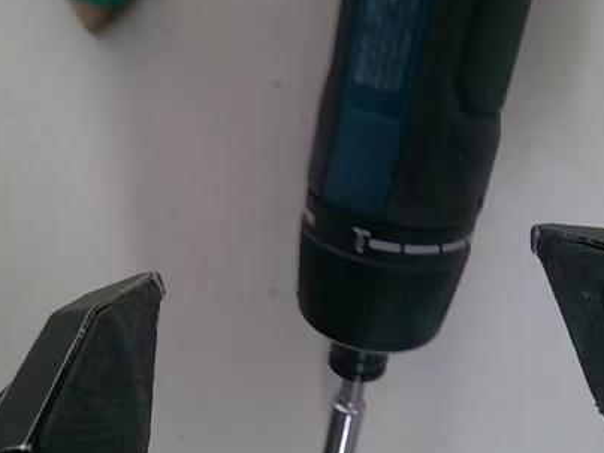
[request] Checking: how far is the electric screwdriver at (431, 111) from my camera right now in mm? Answer in a sentence.
[reply] Relative to the camera, the electric screwdriver at (431, 111) sits at a depth of 112 millimetres.
[request] which of the point at (337, 428) and the point at (20, 222) does the camera see from farther away
Answer in a sentence.
[reply] Of the point at (337, 428) and the point at (20, 222), the more remote from the camera is the point at (20, 222).
[request] Depth estimate for the point at (124, 3), please. Measure in mm. Answer in a sentence.
[reply] The depth at the point at (124, 3) is 158 millimetres.
[request] Work out which of the point at (509, 21) and the point at (428, 322) is closer to the camera. Answer in a sentence.
[reply] Comparing the point at (509, 21) and the point at (428, 322), the smaller distance from the camera belongs to the point at (509, 21).
